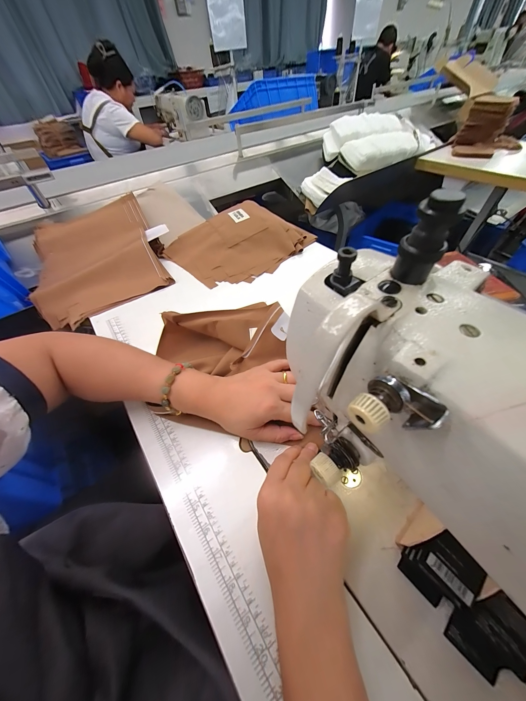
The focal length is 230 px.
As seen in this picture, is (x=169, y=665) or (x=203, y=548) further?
(x=169, y=665)

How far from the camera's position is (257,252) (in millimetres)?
545

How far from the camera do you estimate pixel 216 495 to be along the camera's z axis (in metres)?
0.263

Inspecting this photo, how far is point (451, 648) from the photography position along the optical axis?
18.5 cm

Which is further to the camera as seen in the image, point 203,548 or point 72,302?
point 72,302

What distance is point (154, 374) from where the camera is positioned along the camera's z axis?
0.949ft

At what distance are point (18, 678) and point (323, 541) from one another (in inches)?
10.33

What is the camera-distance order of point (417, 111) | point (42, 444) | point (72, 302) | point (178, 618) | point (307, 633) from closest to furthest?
point (307, 633) → point (178, 618) → point (72, 302) → point (42, 444) → point (417, 111)

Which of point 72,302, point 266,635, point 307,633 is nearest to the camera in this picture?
point 307,633

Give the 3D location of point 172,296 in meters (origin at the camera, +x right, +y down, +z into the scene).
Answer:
(-0.200, -0.119, 0.510)

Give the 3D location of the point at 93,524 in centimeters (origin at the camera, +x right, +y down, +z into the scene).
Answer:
(-24.0, 24.7, 32.8)

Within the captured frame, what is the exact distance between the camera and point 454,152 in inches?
39.43

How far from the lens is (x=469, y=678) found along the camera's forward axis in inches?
6.93

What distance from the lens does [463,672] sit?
0.583 ft

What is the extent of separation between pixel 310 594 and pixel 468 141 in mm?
1641

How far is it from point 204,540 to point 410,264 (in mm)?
300

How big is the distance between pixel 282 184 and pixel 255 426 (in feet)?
3.310

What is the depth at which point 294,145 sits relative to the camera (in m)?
1.030

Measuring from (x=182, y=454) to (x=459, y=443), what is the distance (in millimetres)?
285

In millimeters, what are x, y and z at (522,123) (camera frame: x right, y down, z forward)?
(1765, -1543, 1572)

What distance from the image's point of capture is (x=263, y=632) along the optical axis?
197 mm

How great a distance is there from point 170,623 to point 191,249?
0.653 m
